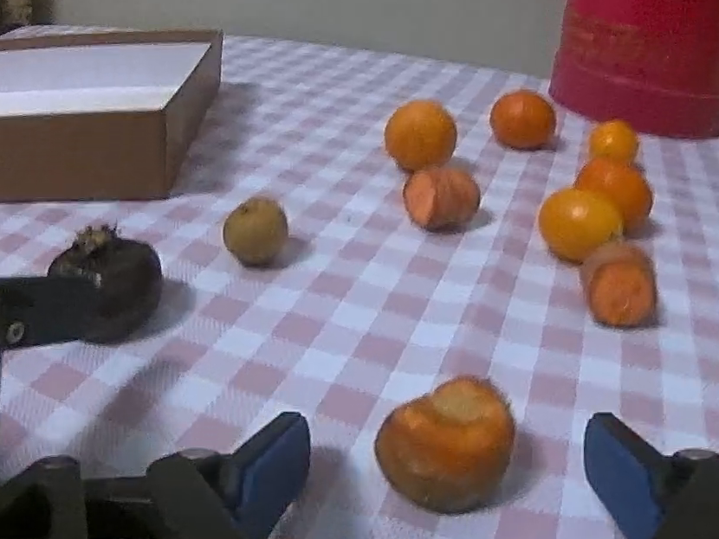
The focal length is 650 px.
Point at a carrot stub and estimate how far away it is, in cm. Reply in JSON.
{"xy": [447, 456], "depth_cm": 14.8}
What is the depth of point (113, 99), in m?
0.416
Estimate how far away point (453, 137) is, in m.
0.343
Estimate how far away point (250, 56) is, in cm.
56.2
